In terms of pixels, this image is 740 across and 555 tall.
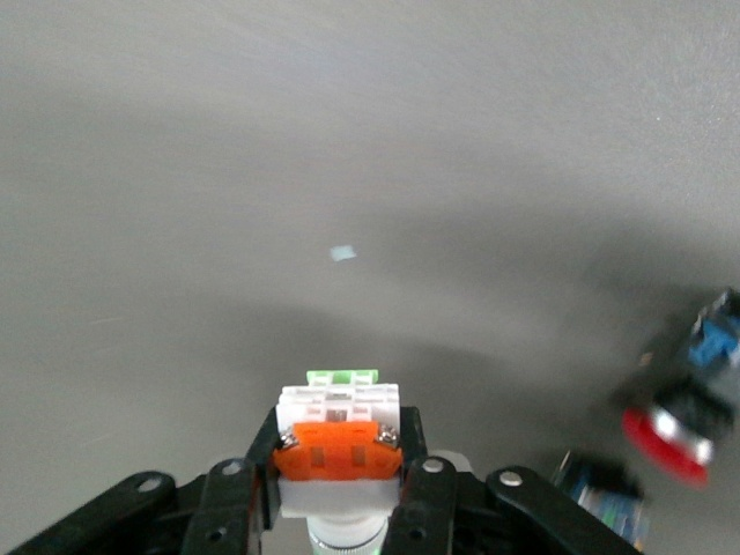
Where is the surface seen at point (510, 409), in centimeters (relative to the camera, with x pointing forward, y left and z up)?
(22.5, -6.9, -6.4)

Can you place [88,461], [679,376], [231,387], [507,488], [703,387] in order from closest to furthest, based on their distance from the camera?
[507,488], [703,387], [679,376], [231,387], [88,461]

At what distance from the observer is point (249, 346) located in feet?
0.757

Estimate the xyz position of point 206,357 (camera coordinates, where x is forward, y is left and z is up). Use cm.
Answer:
(23.7, 8.9, -4.0)

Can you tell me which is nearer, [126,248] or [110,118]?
[110,118]

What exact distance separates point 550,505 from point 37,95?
0.250 meters

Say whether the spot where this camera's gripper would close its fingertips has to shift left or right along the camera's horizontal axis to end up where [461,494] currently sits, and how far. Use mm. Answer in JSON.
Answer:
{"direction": "right", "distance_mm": 33}

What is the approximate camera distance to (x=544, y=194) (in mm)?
186

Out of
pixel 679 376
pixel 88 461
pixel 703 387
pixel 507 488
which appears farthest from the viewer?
pixel 88 461

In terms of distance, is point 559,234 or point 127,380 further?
point 127,380

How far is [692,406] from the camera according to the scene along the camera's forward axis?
18.3cm

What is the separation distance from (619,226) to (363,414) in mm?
137

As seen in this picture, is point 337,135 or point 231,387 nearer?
point 337,135

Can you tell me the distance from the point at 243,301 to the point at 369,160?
93 mm

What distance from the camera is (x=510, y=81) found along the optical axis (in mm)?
173

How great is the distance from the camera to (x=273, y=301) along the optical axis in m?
0.219

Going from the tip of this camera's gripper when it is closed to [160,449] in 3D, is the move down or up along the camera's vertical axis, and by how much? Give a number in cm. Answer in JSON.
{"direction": "down", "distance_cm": 3.7}

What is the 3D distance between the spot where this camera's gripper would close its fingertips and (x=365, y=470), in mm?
42

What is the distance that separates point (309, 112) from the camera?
18.6cm

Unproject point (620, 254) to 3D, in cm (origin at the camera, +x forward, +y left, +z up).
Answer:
(19.1, -10.6, 1.2)

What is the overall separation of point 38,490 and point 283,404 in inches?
10.64

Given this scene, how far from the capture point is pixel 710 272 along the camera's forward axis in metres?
0.189

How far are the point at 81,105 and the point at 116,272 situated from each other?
78 mm

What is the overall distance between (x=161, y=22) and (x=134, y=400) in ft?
0.639

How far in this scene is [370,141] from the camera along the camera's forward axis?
0.187 m

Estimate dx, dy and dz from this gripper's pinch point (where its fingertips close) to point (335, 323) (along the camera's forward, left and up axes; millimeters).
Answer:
(55, 8, 42)

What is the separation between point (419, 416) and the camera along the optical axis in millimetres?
150
